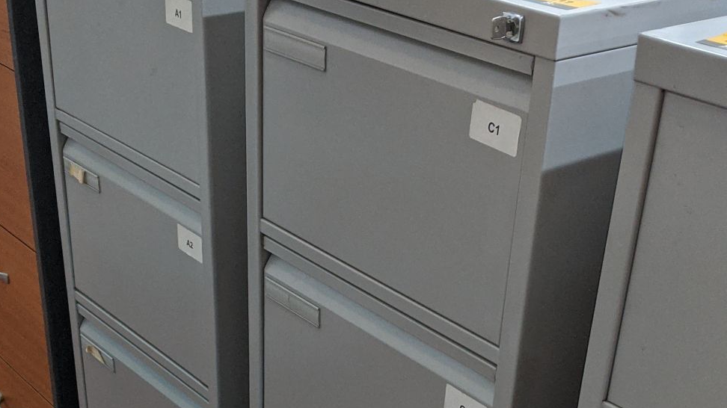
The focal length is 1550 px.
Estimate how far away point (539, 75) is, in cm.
170.9
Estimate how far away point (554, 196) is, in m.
1.770
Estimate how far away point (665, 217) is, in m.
1.672
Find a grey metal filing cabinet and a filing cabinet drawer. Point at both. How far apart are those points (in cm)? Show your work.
Grey metal filing cabinet: at (174, 217), depth ≈ 234.2 cm
Filing cabinet drawer: at (393, 160), depth ≈ 192.2 cm
Difference in the image plane ≈ 31.2 cm
Depth difference = 234.2 − 192.2 = 42.0 cm
Distance = √(difference in the image plane² + depth difference²) = √(31.2² + 42.0²) = 52.3 cm
